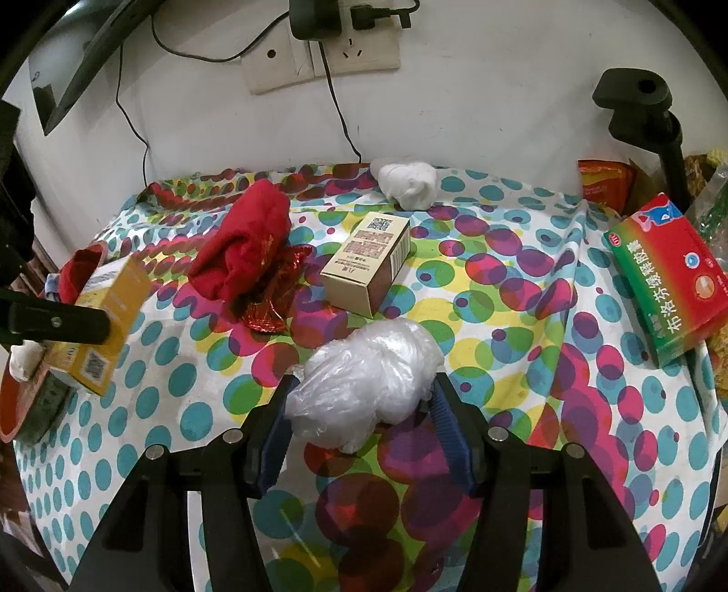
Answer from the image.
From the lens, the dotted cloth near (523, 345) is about 13 cm away.
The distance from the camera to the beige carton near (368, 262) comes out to 15 cm.
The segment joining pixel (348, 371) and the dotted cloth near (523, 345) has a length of 9 cm.
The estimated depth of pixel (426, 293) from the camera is 16 cm.
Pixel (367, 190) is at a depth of 26 cm.
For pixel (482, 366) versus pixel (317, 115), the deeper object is pixel (317, 115).
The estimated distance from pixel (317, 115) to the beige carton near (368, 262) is 22 cm.
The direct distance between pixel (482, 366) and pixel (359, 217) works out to 15 cm.
